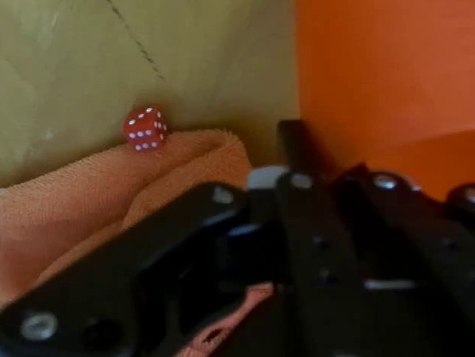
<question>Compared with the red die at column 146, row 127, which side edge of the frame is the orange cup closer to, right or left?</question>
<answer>right</answer>
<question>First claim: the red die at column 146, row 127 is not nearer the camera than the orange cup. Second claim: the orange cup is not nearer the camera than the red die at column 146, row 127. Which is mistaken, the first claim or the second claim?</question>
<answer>the second claim</answer>
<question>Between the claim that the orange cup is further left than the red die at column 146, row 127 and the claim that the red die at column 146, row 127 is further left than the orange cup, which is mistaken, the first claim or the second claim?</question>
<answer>the first claim</answer>
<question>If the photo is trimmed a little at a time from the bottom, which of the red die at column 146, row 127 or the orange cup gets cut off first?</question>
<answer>the red die</answer>
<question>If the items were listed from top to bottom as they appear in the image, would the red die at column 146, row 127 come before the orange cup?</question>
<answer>no</answer>
